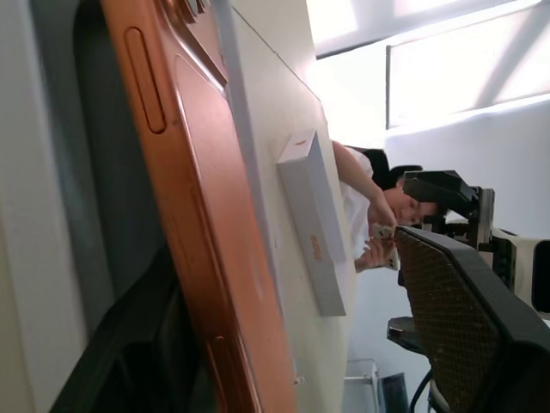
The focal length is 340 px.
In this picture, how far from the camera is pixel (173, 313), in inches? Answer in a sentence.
The photo places pixel (173, 313) at a depth of 2.4 in.

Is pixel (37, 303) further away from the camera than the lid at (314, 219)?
no

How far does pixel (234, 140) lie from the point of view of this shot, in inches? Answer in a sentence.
The photo places pixel (234, 140) at a depth of 3.9 in.

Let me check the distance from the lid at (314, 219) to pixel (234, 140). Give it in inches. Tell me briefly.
Straight-line distance, the lid at (314, 219) to pixel (234, 140): 9.3 in.

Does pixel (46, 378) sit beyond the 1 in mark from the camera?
yes

